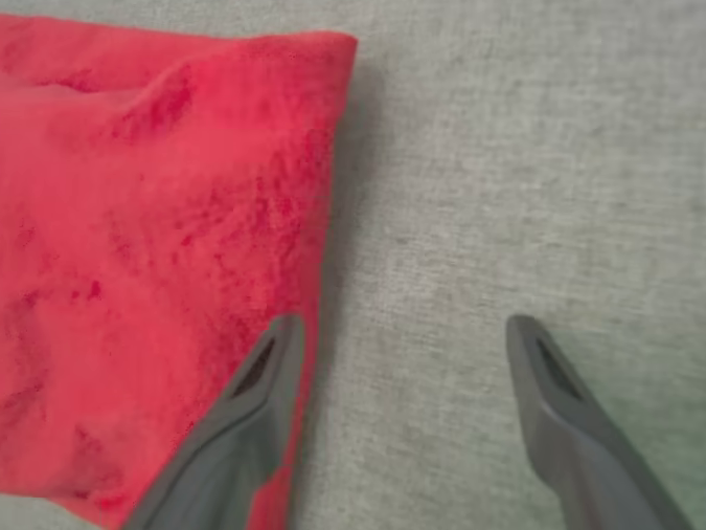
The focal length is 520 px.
Q: Estimate the distance that separates the surface at (131,455) and the surface at (399,91). Round it.
A: 11 cm
Q: For this image, determine the depth of the surface at (399,91). Round it.
A: 13 cm
Q: How far do you reckon the surface at (109,503) is from the surface at (380,218)? Round it.
A: 10 cm
Q: Distance from camera to the surface at (380,218) minus distance to the surface at (690,514): what is it? Round it.
A: 4 cm
